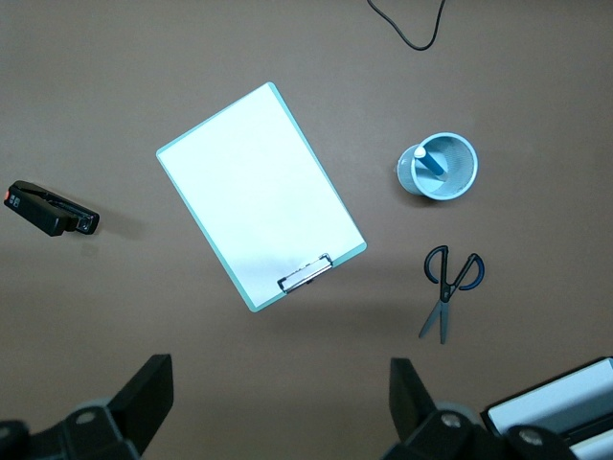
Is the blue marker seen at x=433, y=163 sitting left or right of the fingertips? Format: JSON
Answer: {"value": "right"}
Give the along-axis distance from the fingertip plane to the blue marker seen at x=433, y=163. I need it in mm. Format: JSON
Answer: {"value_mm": 372}
